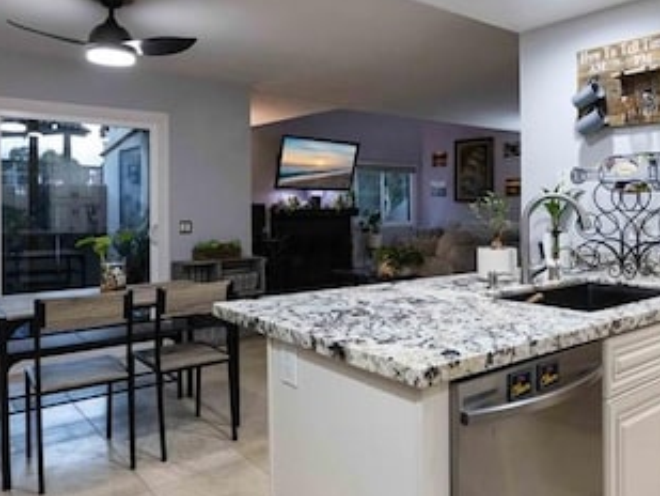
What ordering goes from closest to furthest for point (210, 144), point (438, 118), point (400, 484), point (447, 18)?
point (400, 484) < point (447, 18) < point (210, 144) < point (438, 118)

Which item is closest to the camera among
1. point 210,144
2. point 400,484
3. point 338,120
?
point 400,484

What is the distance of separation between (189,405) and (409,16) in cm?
281

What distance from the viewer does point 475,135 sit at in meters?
10.8

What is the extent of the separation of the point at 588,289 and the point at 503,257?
509 millimetres

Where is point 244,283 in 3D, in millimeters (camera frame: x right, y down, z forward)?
(-781, 326, 5533)

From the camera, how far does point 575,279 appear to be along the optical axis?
8.68 ft

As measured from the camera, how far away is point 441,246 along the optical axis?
28.4 feet

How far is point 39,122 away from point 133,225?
1090 mm

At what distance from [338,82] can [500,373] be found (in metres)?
4.59

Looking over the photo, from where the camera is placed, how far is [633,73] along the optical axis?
272cm

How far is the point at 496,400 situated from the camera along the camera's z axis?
136cm

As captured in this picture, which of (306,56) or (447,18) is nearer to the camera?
(447,18)

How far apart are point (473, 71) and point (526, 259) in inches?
109

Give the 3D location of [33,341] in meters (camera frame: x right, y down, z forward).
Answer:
(-1.43, 0.45, 2.93)

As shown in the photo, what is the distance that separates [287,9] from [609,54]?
1.83m

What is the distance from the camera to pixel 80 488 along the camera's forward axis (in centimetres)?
270

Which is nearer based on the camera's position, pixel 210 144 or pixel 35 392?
pixel 35 392

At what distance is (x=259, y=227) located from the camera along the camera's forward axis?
28.7 feet

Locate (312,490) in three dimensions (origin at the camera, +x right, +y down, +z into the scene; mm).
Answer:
(-42, 642, 1578)

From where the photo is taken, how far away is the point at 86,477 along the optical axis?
9.22 feet

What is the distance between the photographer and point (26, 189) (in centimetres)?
473

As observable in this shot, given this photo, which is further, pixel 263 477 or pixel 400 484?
pixel 263 477
